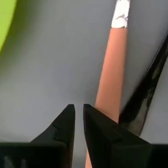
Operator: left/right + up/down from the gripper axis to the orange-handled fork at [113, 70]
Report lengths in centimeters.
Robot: Right by 1.8 cm / up by 3.2 cm.
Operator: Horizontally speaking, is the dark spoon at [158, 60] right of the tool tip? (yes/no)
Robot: Yes.
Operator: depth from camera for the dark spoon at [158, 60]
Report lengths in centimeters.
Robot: About 9.2 cm.
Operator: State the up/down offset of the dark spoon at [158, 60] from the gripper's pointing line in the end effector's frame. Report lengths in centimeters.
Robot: Up by 3.7 cm.
